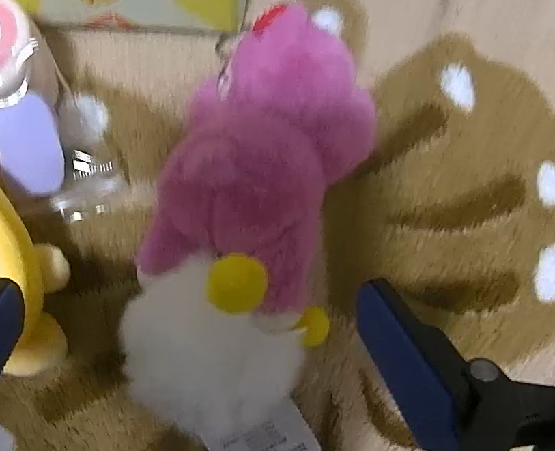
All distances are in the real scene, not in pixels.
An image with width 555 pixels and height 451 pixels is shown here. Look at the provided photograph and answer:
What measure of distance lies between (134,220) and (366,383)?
11.7 cm

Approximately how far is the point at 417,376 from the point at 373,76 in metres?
0.145

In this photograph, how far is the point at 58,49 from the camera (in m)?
0.180

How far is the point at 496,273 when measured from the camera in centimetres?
17.2

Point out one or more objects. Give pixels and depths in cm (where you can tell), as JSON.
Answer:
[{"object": "clear plastic wrapper", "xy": [83, 181]}, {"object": "pink bear", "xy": [261, 155], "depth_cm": 12.9}]

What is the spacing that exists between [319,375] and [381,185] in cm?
8.1

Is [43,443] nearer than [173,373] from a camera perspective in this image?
No

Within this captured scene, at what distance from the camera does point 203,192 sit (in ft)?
0.419

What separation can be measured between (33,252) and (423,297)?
0.153 m

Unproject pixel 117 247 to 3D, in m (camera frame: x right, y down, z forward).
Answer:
(-0.065, 0.010, 0.165)

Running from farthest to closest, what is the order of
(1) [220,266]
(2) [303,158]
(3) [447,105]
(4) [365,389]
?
(3) [447,105]
(4) [365,389]
(2) [303,158]
(1) [220,266]

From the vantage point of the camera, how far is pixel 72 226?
16.5cm

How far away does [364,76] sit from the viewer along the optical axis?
0.186m

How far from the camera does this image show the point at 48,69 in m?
0.152

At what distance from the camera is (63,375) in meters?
0.153

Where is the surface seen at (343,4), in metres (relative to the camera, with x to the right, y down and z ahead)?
(0.039, -0.112, 0.196)

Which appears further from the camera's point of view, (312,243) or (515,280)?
(515,280)

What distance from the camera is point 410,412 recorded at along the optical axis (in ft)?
0.280
